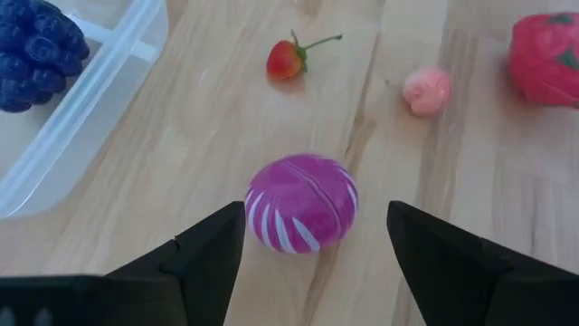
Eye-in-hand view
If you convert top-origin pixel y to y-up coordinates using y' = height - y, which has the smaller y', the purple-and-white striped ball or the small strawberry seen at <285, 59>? the purple-and-white striped ball
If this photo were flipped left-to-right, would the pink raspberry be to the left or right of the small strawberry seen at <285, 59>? left
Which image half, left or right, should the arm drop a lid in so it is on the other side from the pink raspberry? left
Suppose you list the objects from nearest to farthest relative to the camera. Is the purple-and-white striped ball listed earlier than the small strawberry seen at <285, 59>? yes
